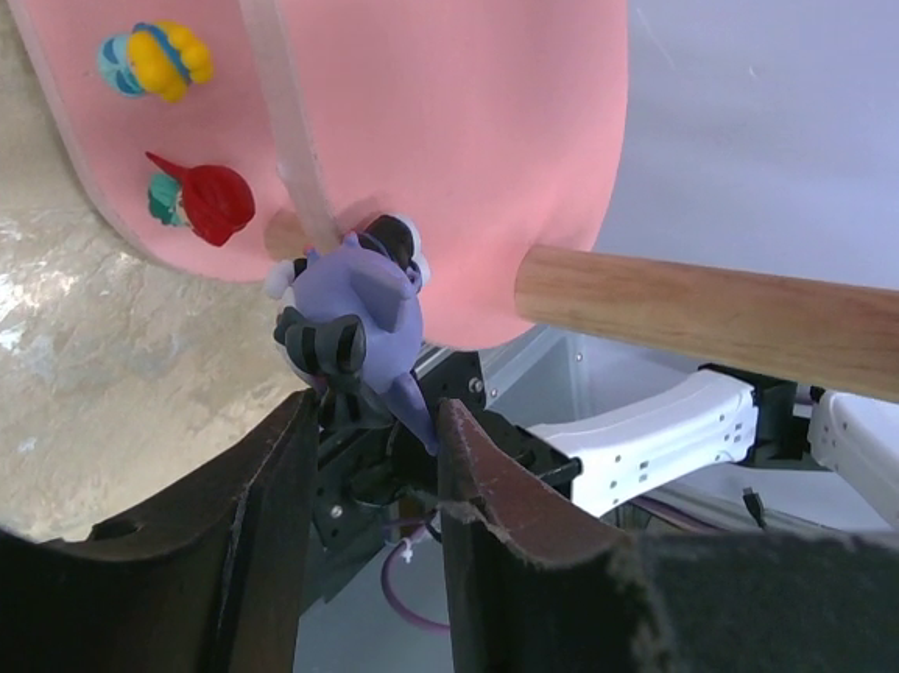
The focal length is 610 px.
The width of the yellow-haired figurine is 1 inch.
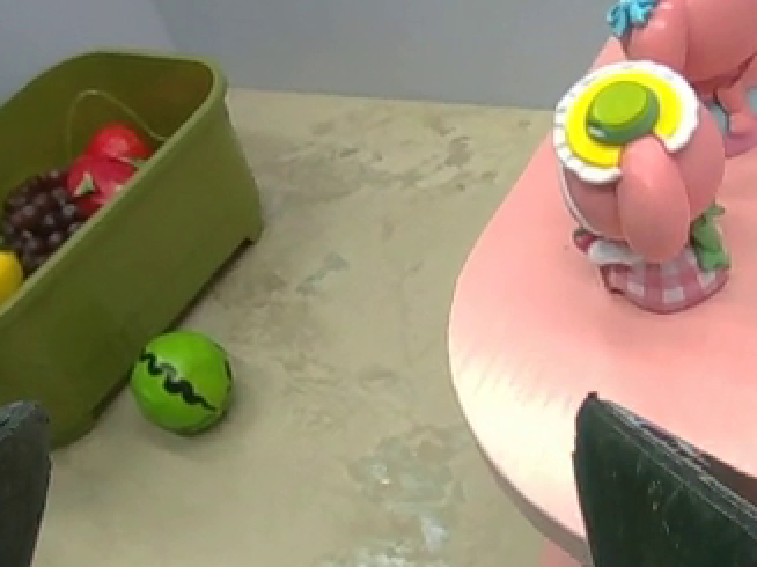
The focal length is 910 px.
The width of the green ball is 3 inches.
